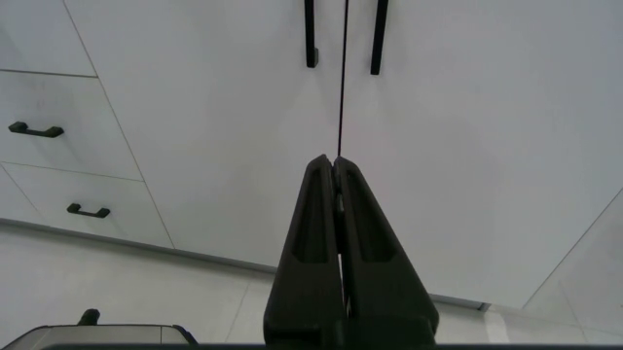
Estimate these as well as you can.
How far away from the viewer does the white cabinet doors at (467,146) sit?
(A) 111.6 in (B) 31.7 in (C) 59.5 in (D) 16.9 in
(D) 16.9 in
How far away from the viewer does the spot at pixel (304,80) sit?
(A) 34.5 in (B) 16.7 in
(B) 16.7 in
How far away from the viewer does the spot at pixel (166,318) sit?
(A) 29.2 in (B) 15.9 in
(A) 29.2 in
